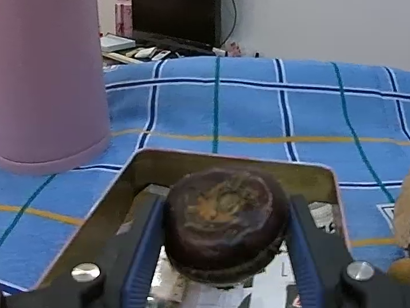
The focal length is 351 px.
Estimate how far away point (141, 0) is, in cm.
217.2
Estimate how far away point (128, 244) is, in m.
0.09
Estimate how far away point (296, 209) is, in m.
0.11
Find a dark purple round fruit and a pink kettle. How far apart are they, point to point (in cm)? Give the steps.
Dark purple round fruit: at (227, 225), depth ~ 10.2 cm
Pink kettle: at (33, 51), depth ~ 27.1 cm
Gap in the image plane ~ 18.9 cm
Depth gap = 27.1 - 10.2 = 16.9 cm
Distance = sqrt(gap in the image plane**2 + depth gap**2) = sqrt(18.9**2 + 16.9**2) = 25.4 cm
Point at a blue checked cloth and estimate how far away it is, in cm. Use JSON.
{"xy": [406, 114], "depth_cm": 41.2}
